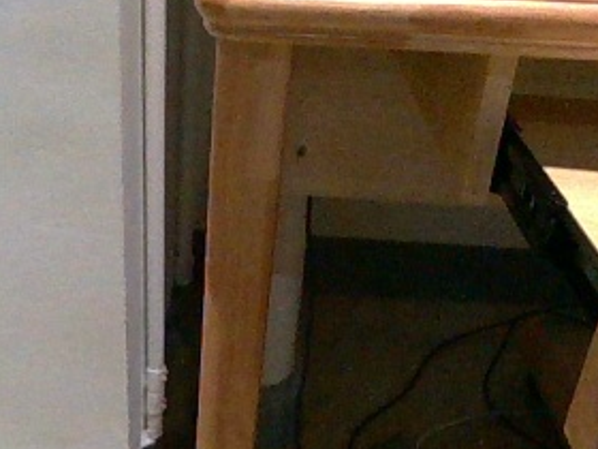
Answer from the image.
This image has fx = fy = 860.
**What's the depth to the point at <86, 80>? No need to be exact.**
about 72 cm

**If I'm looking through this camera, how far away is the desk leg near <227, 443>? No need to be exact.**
about 54 cm

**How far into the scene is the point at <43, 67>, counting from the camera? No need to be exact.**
about 71 cm

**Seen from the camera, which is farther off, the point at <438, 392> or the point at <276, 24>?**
the point at <438, 392>

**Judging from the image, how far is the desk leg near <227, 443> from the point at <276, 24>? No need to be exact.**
about 27 cm

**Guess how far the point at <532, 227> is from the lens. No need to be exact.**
about 41 cm

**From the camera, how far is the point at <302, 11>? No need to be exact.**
about 41 cm

